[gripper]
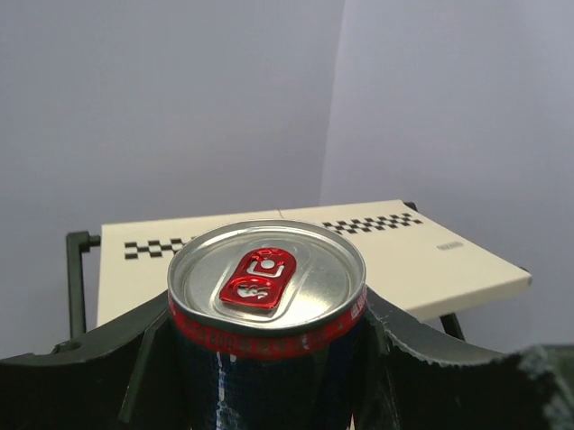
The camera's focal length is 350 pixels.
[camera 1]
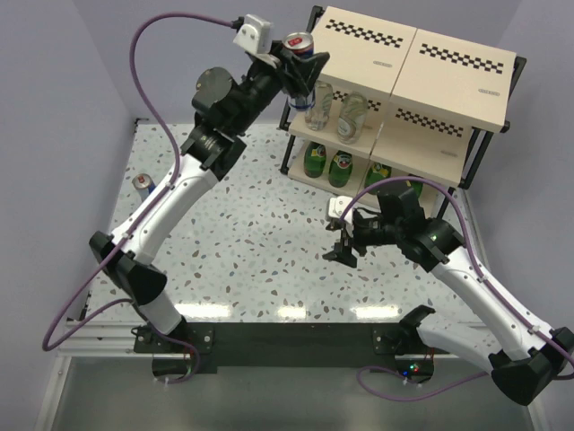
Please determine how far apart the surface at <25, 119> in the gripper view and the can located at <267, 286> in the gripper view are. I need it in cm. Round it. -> 59 centimetres
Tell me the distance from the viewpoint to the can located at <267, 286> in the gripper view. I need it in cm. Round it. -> 9 centimetres
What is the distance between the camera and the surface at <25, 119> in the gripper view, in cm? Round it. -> 51 centimetres
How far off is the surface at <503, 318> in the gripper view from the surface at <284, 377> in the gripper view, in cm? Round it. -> 69 centimetres
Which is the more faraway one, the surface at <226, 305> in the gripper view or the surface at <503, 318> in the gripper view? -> the surface at <503, 318> in the gripper view
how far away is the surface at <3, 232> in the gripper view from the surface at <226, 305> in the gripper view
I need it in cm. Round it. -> 63 centimetres
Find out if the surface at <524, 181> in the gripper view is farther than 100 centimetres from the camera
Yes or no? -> no
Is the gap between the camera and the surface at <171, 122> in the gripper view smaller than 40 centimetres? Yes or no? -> no
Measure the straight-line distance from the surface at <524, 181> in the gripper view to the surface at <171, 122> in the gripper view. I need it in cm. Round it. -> 59 centimetres
